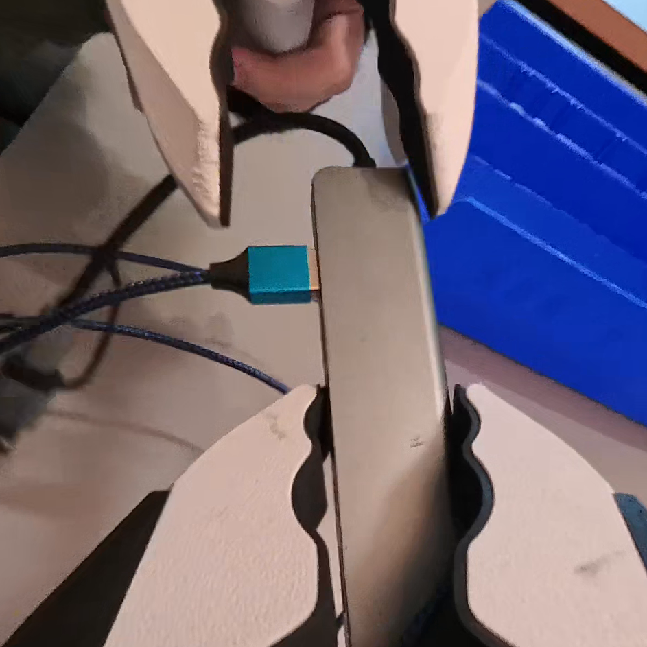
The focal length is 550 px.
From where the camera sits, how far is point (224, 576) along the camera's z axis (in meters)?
0.074

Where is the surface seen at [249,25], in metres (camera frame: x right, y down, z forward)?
(-0.022, -0.095, 0.211)

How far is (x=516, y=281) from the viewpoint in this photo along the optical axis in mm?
318

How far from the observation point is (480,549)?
0.075 meters

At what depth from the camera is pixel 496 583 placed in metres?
0.069

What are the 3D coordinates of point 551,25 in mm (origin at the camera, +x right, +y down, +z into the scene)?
(274, -342, 700)

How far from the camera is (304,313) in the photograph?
34.2cm

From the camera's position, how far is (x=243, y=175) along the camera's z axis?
38.3 cm

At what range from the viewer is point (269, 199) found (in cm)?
38.1

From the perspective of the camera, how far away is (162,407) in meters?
0.282

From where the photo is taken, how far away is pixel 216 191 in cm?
13.8

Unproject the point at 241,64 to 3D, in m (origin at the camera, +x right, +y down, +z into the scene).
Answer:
(-0.026, -0.087, 0.220)

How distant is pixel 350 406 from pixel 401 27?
0.310 feet
